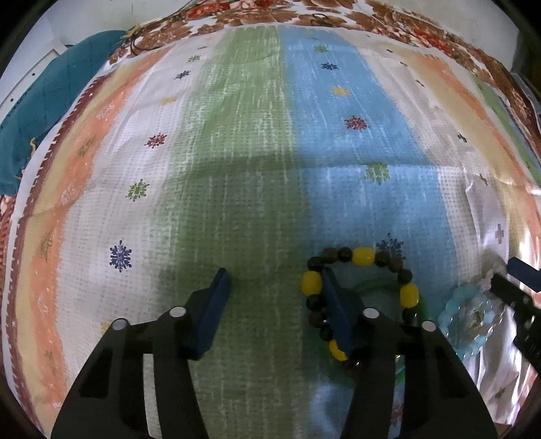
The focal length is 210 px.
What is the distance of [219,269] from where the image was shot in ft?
0.365

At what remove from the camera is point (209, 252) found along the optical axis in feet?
0.399

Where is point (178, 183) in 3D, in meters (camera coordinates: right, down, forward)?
(-0.071, -0.029, 0.141)

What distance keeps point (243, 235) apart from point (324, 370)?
94 millimetres

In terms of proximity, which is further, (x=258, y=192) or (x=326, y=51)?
(x=326, y=51)

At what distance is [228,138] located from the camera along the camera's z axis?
0.155m

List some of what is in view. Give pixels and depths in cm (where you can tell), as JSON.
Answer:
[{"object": "striped woven mat", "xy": [236, 168], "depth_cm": 14.4}, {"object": "floral sheet", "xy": [270, 13]}, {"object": "teal cloth", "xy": [40, 101]}, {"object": "green bangle", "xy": [375, 287]}]

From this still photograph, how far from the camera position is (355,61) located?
0.206 metres

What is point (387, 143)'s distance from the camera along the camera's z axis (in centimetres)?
14.6

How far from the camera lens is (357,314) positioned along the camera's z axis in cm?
7.3

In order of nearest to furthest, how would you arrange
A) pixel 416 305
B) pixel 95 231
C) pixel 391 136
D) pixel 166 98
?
pixel 416 305 → pixel 95 231 → pixel 391 136 → pixel 166 98

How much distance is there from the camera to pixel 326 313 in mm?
99

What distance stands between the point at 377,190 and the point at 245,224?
0.092 m

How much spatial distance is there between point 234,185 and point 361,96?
162 mm

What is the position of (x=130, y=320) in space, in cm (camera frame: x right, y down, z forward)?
(-9.3, 6.3, 10.0)

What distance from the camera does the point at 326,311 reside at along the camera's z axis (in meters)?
0.100

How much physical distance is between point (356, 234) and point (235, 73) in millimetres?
220

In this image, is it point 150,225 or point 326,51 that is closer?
point 150,225
